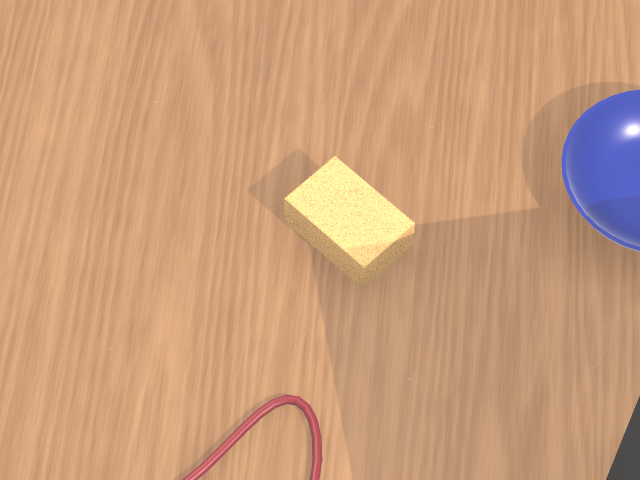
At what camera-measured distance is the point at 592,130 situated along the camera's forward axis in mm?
1172

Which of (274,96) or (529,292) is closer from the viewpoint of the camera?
(529,292)

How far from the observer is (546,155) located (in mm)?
1185

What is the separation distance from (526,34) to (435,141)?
0.372 ft

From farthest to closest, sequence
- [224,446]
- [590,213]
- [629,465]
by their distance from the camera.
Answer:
[590,213]
[224,446]
[629,465]

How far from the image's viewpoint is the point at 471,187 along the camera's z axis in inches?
46.14

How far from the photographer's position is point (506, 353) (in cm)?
111.0

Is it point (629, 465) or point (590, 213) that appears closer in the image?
point (629, 465)

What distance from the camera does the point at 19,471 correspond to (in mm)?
1066

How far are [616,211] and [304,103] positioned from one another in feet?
0.74

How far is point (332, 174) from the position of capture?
114.0 cm

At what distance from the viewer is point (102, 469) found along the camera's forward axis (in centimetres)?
106.8

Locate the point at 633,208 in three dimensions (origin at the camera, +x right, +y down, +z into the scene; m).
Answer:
(0.209, -0.021, 1.160)

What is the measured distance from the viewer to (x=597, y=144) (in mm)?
1176

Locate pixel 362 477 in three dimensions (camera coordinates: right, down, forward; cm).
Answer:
(2.6, 14.5, 106.7)

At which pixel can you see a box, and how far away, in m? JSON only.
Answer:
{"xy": [349, 222], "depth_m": 1.122}

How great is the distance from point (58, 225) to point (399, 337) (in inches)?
9.39

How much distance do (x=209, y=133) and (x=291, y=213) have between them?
0.313 feet
